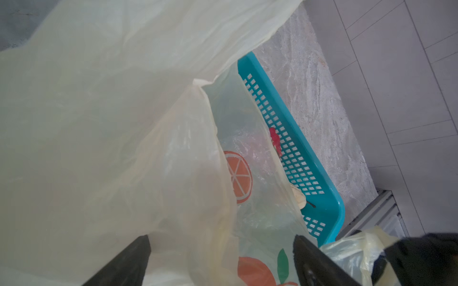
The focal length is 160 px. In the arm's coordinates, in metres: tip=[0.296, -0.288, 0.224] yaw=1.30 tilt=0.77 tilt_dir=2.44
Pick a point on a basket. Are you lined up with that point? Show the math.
Basket: at (304, 170)
Spot straight below the gripper: (180, 204)
Gap right in the picture: about 0.233 m
Gap up in the picture: about 0.056 m
Picture right, in the arm's axes = (cos(yaw), sin(yaw)) = (cos(1.30), sin(1.30)) = (0.267, 0.964)
Picture up, in the arm's axes = (-sin(yaw), cos(yaw)) = (-0.964, 0.267)
Move = gap right * picture right + gap up * picture up = 0.233 * (0.267, 0.964) + 0.056 * (-0.964, 0.267) = (0.008, 0.240) m
Target = tip + move = (0.296, -0.288) + (0.008, 0.240) = (0.304, -0.048) m
Length of the move = sqrt(0.008^2 + 0.240^2) = 0.240 m
Lined up (within 0.02 m)? 0.240 >= 0.02, so no
